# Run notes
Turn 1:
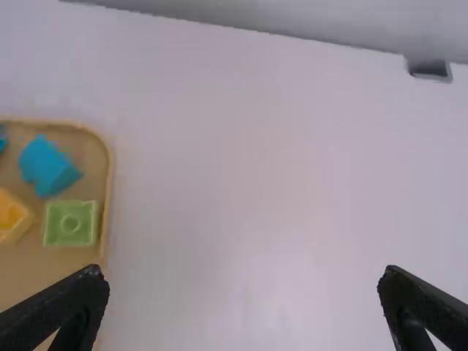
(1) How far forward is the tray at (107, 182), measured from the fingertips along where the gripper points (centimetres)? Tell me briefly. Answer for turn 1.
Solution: Along the tool axis, the tray at (107, 182) sits beyond the tool tip by 14.1 centimetres.
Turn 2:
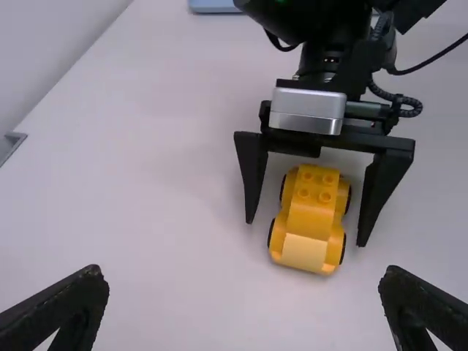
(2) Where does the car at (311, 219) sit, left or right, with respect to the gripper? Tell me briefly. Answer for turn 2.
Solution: To bring the tool in line with the car at (311, 219), nudge it right.
